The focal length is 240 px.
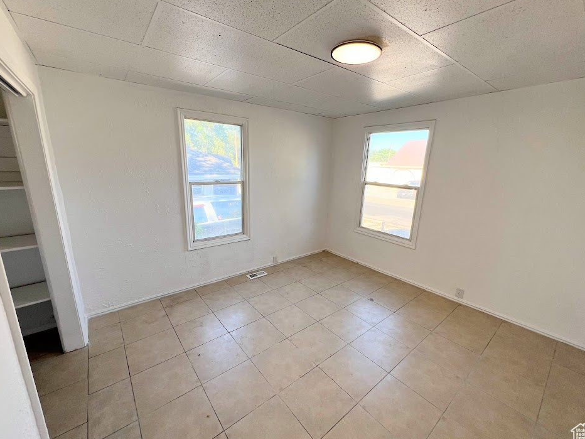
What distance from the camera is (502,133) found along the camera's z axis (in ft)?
8.22

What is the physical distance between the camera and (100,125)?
2294 mm

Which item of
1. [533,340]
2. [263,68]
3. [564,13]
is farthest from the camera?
[533,340]

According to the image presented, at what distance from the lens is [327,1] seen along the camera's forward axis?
45.9 inches

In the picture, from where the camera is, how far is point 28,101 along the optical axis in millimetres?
1639

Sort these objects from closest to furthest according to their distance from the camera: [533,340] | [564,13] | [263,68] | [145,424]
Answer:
[564,13], [145,424], [263,68], [533,340]

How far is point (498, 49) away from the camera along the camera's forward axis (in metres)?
1.58

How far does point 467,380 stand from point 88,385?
293 centimetres

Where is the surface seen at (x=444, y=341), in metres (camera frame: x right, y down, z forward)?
(1.48, 1.19, 2.35)

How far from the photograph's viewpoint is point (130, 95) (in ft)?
7.87

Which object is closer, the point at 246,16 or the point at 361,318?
the point at 246,16

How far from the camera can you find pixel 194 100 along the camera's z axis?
2759mm

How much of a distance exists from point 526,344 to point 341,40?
3.15 metres

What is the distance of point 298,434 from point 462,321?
2175mm

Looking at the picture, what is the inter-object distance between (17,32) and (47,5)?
0.49 m

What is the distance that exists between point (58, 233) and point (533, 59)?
378 centimetres

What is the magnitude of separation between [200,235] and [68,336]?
1.55 m

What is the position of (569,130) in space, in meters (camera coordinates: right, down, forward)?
(2.47, -0.80, 2.15)

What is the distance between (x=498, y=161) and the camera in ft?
8.40

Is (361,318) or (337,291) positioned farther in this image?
(337,291)

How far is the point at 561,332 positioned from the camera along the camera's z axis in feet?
7.77

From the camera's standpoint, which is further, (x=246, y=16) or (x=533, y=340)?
(x=533, y=340)

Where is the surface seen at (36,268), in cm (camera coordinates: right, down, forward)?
(-238, 45, 222)
